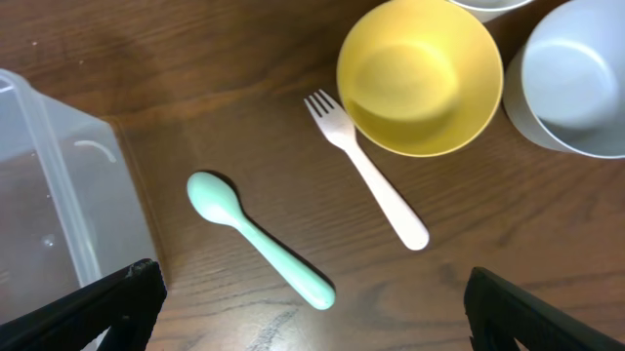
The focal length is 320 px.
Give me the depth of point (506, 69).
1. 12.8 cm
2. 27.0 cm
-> 2. 27.0 cm
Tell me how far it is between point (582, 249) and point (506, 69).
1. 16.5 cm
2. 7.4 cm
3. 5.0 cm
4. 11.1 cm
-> 1. 16.5 cm
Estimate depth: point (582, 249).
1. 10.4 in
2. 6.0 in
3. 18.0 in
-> 1. 10.4 in
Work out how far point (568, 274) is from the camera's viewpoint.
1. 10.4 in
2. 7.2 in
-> 1. 10.4 in
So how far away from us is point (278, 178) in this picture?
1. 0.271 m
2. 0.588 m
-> 1. 0.271 m
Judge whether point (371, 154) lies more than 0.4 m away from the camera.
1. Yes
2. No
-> 2. No
